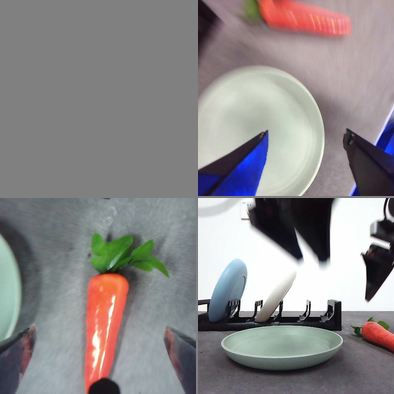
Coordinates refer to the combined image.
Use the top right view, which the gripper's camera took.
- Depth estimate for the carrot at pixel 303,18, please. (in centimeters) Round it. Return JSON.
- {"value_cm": 28}
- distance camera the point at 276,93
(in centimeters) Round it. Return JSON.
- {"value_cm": 29}
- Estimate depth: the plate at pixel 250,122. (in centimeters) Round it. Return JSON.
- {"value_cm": 29}
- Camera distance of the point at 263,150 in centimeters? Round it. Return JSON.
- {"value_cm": 10}
